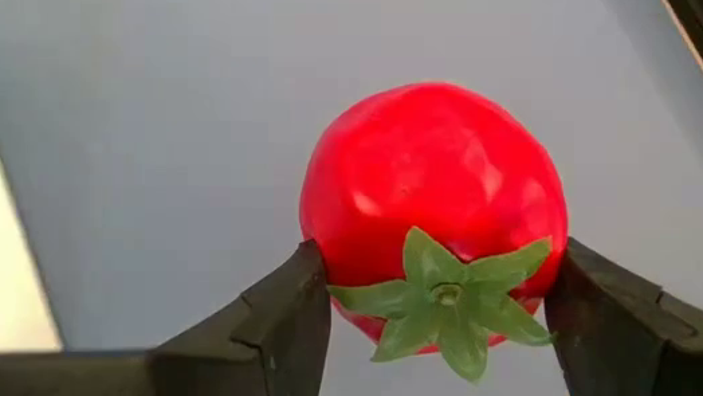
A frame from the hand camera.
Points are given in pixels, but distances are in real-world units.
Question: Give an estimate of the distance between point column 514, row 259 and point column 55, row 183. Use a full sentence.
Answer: The straight-line distance between point column 514, row 259 and point column 55, row 183 is 19.7 centimeters.

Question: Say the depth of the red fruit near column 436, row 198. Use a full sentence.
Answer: The camera depth at the red fruit near column 436, row 198 is 8.8 centimeters.

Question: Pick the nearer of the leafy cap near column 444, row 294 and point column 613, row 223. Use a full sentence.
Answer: Of the leafy cap near column 444, row 294 and point column 613, row 223, the one in front from the camera's view is the leafy cap near column 444, row 294.

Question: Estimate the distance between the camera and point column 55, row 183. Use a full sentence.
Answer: In this image, the depth of point column 55, row 183 is roughly 19.7 centimeters.

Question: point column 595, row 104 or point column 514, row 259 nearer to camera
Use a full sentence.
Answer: For point column 595, row 104 versus point column 514, row 259, closer to the camera is point column 514, row 259.

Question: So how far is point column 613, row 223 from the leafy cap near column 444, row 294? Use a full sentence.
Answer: In the real scene, point column 613, row 223 and the leafy cap near column 444, row 294 are separated by 13.1 centimeters, point to point.

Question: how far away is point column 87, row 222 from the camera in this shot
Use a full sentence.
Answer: From the viewpoint of this photo, point column 87, row 222 is 19.4 centimeters away.

